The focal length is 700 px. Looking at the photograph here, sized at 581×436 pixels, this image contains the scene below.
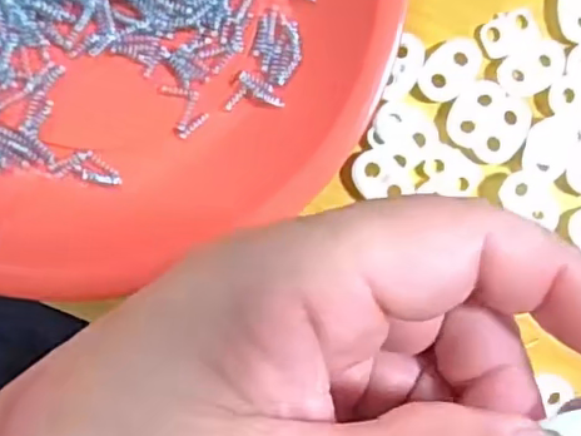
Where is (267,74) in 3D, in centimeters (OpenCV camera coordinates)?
(-0.7, -4.6, 23.2)

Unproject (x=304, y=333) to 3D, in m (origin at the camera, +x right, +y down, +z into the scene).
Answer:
(0.003, 0.018, 0.111)

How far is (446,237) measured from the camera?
0.114m

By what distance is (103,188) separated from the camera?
239 millimetres

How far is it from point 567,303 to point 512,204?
11.2 cm

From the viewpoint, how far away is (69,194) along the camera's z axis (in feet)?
0.792

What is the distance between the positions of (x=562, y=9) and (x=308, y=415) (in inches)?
6.85

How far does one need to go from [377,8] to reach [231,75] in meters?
0.055

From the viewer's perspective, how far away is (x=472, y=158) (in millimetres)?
228

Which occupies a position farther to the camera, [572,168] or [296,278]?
[572,168]

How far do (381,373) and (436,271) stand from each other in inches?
1.41

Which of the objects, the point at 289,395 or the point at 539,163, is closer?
the point at 289,395

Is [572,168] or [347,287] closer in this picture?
[347,287]

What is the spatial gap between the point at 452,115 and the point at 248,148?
67mm

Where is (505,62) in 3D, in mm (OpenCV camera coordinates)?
(71, -51, 227)

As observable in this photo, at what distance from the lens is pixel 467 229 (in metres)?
0.115

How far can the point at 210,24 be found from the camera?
23.4 cm

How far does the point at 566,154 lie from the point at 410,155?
0.171ft

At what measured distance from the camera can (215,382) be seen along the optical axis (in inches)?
4.19

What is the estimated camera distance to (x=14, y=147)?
0.787ft

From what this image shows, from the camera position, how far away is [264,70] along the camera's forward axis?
0.232 meters
